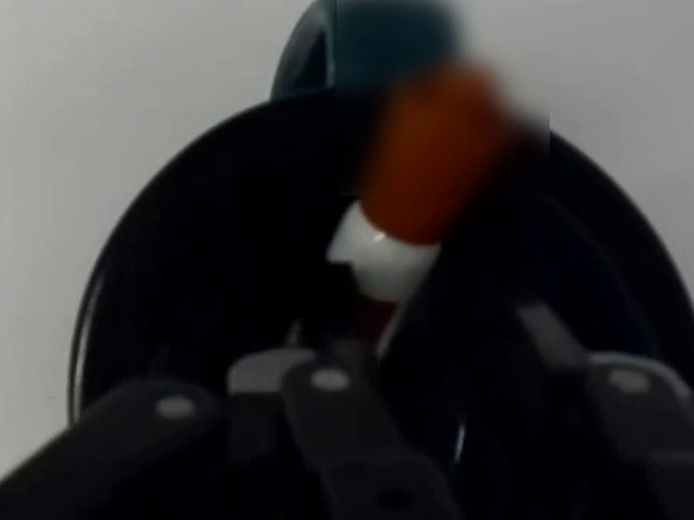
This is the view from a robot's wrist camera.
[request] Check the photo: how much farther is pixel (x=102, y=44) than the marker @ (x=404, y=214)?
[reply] Depth-wise, pixel (x=102, y=44) exceeds the marker @ (x=404, y=214) by 8.9 centimetres.
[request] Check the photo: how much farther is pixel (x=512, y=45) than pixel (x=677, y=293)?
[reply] Depth-wise, pixel (x=512, y=45) exceeds pixel (x=677, y=293) by 10.2 centimetres.
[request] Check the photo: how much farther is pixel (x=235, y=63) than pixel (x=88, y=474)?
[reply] Depth-wise, pixel (x=235, y=63) exceeds pixel (x=88, y=474) by 16.0 centimetres.
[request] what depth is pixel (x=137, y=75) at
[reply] The range from the camera to pixel (x=137, y=75) is 25.9 centimetres.
